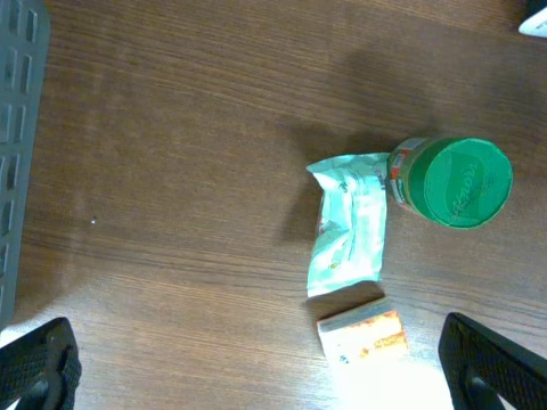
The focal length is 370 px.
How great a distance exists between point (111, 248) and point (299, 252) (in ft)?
0.583

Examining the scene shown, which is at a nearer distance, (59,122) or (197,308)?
(59,122)

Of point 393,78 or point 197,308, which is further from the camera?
point 197,308

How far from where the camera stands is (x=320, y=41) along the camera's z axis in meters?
0.325

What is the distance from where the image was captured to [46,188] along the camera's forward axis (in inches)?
12.91

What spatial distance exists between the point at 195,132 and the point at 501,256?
32.3 cm

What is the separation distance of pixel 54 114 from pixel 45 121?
0.010 meters

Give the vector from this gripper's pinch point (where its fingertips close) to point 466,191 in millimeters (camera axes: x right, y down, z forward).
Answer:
(144, -43, 177)

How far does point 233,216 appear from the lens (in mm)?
346

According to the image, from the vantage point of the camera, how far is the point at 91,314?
35.2cm

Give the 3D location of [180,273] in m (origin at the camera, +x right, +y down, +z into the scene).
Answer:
(-0.089, 0.066, 0.352)

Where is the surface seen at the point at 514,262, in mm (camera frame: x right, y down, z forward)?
(242, 58, 376)

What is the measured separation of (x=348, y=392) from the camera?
38.8 centimetres

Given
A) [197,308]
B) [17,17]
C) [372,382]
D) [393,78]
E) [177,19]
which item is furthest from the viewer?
[372,382]

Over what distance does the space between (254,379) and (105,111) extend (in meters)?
0.298

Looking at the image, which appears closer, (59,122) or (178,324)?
(59,122)

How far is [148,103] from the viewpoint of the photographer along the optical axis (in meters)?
0.323

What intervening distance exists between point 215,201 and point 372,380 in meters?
0.249

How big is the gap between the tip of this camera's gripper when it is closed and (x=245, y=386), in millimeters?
322

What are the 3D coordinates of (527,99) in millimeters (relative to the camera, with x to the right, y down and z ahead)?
(235, -98, 349)

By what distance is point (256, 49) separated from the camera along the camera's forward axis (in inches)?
12.69

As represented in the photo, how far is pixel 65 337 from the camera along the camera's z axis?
9.1cm

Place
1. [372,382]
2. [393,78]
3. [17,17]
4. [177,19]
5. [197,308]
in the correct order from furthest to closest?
[372,382]
[197,308]
[393,78]
[177,19]
[17,17]

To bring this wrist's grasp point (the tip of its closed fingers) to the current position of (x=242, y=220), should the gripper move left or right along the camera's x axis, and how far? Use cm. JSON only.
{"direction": "left", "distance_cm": 2.6}

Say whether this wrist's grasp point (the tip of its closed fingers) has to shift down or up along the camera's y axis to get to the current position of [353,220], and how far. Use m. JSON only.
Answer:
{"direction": "up", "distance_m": 0.021}

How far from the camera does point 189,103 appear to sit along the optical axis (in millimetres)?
325

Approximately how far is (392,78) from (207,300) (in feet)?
0.884
